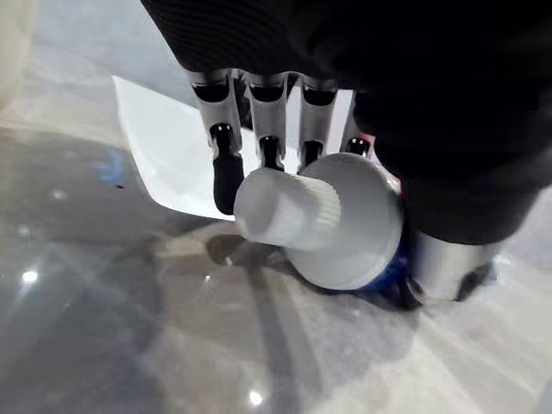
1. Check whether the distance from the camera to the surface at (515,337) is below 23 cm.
yes
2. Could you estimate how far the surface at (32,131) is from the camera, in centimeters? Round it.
14 cm
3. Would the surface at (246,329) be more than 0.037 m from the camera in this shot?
yes
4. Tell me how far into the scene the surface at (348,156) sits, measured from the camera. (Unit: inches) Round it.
4 in
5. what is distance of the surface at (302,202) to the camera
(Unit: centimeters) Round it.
8 cm
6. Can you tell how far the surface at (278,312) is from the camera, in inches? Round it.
4 in
